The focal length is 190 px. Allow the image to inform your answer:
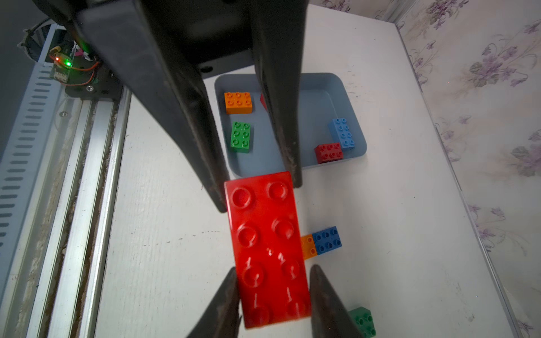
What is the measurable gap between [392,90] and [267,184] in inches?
22.65

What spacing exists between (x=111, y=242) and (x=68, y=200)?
0.08 meters

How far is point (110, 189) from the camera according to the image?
27.6 cm

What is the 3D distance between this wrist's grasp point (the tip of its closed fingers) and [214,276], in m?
0.22

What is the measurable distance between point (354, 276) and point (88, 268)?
0.39 meters

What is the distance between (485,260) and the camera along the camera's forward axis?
0.41 metres

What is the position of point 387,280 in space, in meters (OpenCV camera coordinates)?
(0.206, 0.188, 0.339)

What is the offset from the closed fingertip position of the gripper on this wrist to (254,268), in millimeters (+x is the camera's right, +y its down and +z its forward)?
(-9, -9, -11)

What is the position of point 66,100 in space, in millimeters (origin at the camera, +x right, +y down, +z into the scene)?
(-325, -98, 298)

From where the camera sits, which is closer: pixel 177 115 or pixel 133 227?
pixel 177 115

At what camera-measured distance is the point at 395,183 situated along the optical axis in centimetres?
41.6

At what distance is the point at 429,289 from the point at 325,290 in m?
0.43

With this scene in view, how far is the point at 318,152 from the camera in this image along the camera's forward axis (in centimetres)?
37.0

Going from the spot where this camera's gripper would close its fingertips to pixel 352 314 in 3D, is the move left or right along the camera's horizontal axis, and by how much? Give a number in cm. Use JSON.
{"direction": "right", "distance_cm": 12.2}

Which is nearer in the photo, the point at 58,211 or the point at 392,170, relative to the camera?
the point at 58,211

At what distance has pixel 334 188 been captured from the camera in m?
0.37

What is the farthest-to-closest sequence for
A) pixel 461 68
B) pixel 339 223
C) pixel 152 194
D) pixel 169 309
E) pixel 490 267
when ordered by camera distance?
1. pixel 461 68
2. pixel 490 267
3. pixel 339 223
4. pixel 152 194
5. pixel 169 309

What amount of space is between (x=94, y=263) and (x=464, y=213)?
70.8 cm

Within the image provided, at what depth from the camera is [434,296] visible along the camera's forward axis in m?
0.35

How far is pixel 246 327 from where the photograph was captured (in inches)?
3.17

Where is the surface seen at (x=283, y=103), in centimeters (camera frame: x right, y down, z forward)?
(0.5, -2.6, 8.3)

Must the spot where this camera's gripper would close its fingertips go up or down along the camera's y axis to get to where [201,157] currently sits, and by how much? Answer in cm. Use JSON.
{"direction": "up", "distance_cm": 5.5}

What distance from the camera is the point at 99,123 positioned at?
11.85 inches

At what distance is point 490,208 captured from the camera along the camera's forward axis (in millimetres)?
462

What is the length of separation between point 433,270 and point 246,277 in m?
0.46

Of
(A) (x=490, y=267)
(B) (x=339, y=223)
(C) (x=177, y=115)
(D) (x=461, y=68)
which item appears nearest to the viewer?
(C) (x=177, y=115)

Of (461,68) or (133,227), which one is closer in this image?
(133,227)
